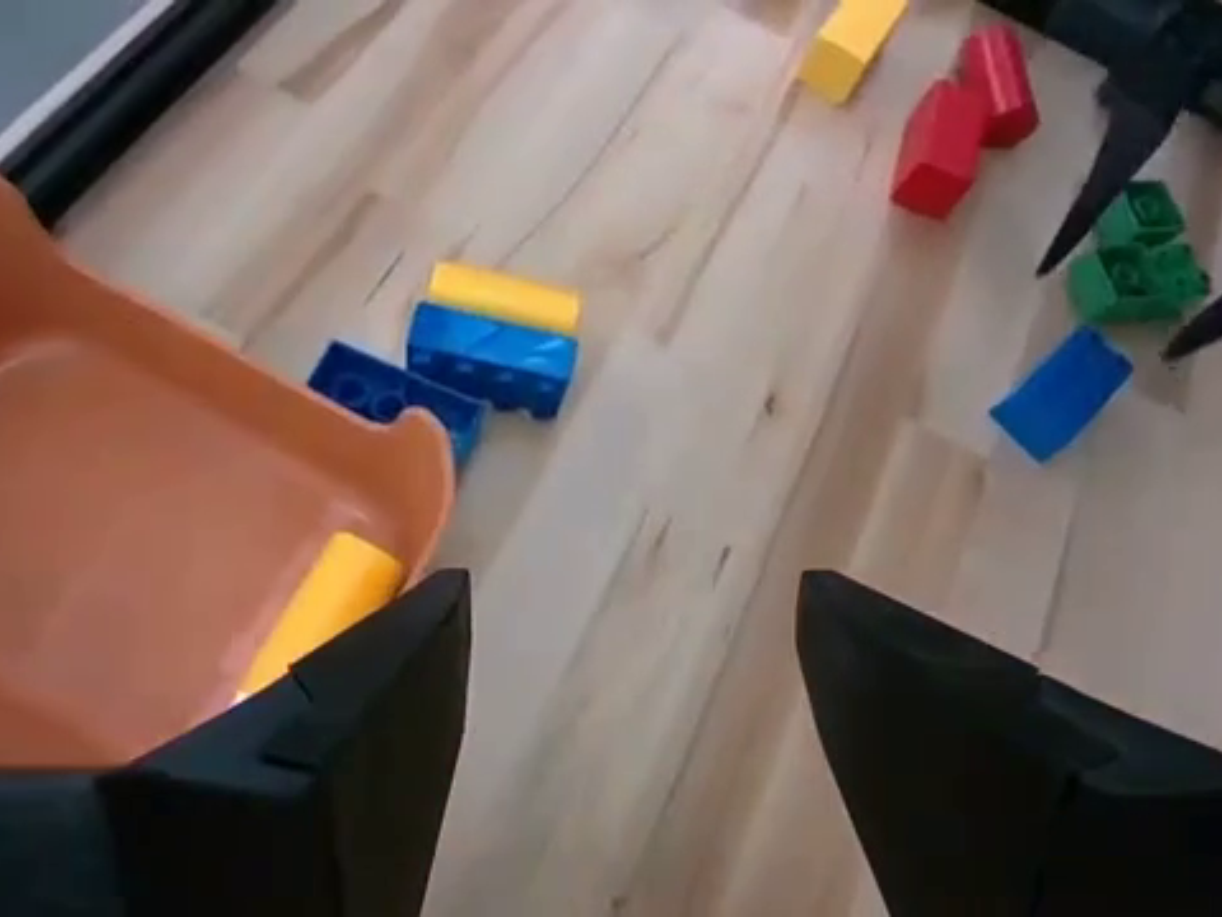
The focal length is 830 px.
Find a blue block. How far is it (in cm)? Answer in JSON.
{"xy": [1057, 398], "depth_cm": 37.0}
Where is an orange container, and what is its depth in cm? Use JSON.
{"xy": [52, 495], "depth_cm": 29.6}
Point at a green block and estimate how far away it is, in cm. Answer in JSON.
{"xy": [1144, 220], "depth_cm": 41.9}
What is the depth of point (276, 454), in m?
0.311
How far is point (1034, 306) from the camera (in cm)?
41.2
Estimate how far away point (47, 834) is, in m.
0.035
